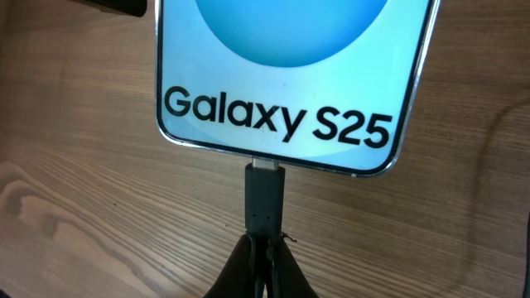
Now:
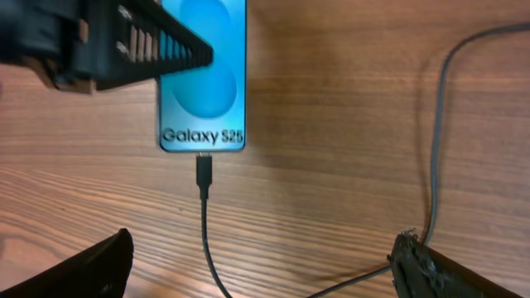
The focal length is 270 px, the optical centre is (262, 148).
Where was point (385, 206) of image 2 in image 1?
[441, 261]
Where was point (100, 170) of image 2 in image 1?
[156, 175]
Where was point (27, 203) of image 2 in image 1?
[85, 193]
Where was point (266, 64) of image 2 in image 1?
hidden
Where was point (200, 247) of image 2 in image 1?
hidden
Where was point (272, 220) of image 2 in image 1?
[318, 253]
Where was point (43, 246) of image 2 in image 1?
[91, 235]
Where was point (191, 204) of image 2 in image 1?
[237, 221]
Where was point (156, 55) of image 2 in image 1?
moved
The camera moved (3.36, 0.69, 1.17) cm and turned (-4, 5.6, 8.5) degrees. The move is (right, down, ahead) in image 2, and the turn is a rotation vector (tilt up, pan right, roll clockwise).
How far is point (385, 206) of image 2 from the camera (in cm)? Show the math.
Match in image 1: (441, 261)
Lens distortion: small
With the camera's turn undone = (441, 261) rotated by (4, -5.6, -8.5) degrees = (414, 210)
Disparity in x = 414 − 385 = 29 px
Pixels from centre = 414 − 262 = 152 px
Depth = (focal length × move right − pixels from centre × move ahead) ÷ disparity = (270 × 3.36 − 152 × 1.17) ÷ 29 = (907.2 − 177.84) ÷ 29 = 729.36 ÷ 29 = 25.2 cm
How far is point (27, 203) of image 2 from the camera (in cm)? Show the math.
Match in image 1: (85, 193)
Lens distortion: small
With the camera's turn undone = (85, 193) rotated by (4, -5.6, -8.5) degrees = (55, 205)
Disparity in x = 55 − 27 = 28 px
Pixels from centre = 55 − 262 = -207 px
Depth = (focal length × move right − pixels from centre × move ahead) ÷ disparity = (270 × 3.36 − (-207) × 1.17) ÷ 28 = (907.2 − (-242.19)) ÷ 28 = 1149.39 ÷ 28 = 41.0 cm
